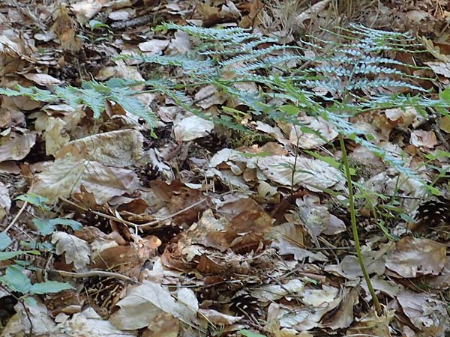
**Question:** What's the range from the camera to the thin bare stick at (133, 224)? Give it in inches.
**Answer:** About 49.2 in from the camera.

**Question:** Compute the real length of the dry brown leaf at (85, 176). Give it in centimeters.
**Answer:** It's about 16.5 cm long.

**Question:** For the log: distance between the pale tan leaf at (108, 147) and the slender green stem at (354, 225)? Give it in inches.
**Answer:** Straight line: 18.6 in.

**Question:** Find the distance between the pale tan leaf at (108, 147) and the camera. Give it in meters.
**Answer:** Around 1.393 m.

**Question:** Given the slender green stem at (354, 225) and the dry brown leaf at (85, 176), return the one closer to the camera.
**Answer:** The slender green stem, by the look of it.

